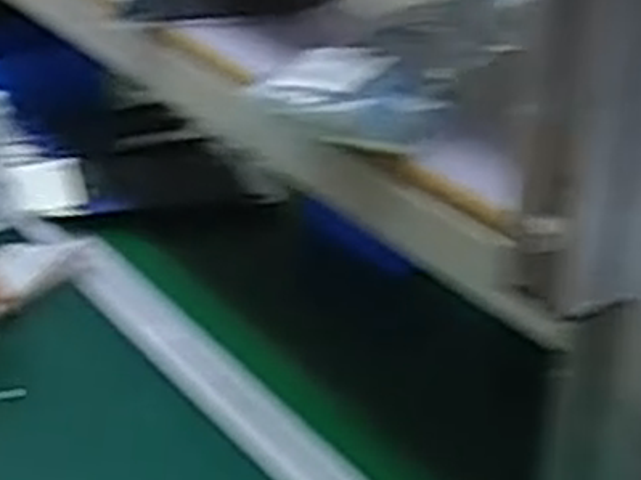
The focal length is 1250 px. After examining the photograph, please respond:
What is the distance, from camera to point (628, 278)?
0.516 meters

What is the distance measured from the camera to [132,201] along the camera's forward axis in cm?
113.7

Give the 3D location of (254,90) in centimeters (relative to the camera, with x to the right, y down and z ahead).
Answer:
(-3.9, -8.9, 74.0)

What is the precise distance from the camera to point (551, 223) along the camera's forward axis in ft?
1.635

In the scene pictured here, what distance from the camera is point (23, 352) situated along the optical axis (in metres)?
0.967

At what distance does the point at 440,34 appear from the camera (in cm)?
91.4

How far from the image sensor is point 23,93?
1.328m

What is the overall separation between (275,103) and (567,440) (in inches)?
10.62

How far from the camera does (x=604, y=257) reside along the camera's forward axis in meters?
0.504

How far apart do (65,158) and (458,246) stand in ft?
1.997

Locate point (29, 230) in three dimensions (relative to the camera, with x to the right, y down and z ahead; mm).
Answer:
(-262, -9, 1119)

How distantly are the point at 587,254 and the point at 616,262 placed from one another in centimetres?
1.3

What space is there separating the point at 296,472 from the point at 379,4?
1.220ft

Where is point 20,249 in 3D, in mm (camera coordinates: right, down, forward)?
(-263, 8, 1090)

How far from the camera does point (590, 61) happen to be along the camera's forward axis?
47.5cm

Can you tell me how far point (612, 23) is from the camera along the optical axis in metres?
0.466

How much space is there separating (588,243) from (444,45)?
437mm
